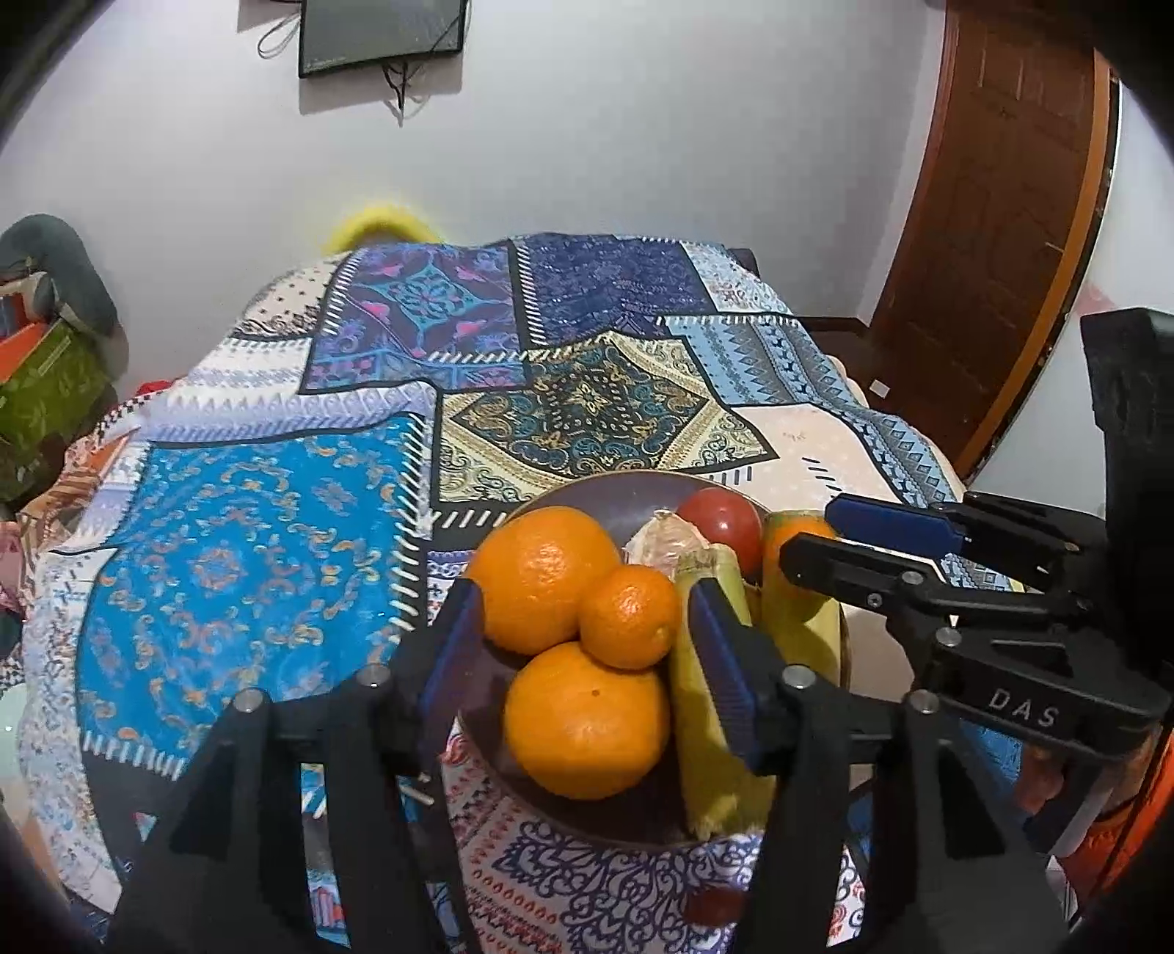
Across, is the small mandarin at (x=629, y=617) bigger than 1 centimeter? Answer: Yes.
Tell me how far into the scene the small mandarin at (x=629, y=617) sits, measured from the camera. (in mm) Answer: Around 140 millimeters.
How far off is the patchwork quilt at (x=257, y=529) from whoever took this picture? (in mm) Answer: Around 214 millimeters.
